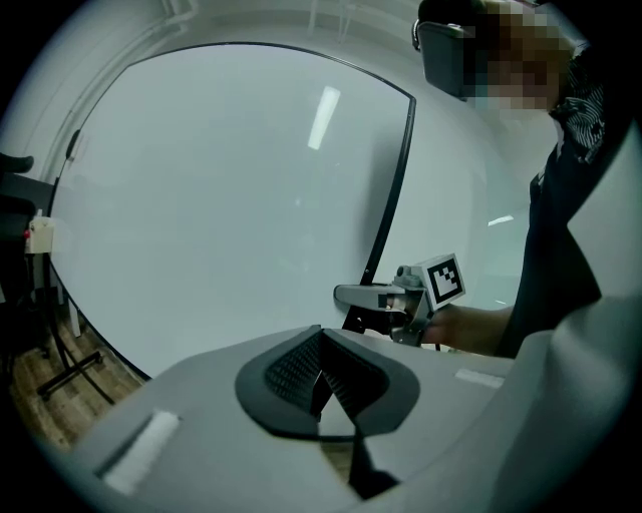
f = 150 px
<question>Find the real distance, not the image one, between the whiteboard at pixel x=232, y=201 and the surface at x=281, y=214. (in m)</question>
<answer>I'd say 0.082 meters.</answer>
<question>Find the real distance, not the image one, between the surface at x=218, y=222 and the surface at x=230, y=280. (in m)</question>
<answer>I'd say 0.091 meters.</answer>
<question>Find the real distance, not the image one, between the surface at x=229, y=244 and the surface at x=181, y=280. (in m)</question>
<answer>I'd say 0.104 meters.</answer>
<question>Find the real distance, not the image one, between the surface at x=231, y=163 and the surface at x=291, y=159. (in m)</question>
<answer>I'd say 0.102 meters.</answer>
